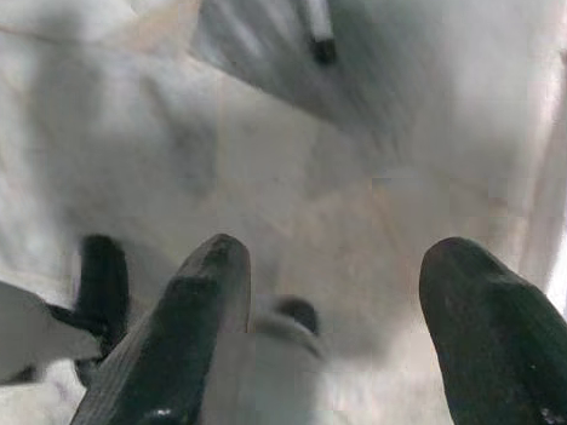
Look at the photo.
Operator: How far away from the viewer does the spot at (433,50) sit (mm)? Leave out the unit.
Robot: 658
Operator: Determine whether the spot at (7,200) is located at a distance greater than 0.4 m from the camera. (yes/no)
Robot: yes
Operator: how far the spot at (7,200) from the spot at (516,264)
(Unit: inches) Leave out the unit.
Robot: 26.2
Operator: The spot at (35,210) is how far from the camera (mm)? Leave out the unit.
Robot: 649
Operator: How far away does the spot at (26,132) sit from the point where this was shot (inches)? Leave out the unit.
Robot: 26.0
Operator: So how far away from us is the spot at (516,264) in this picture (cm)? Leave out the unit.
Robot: 62.3
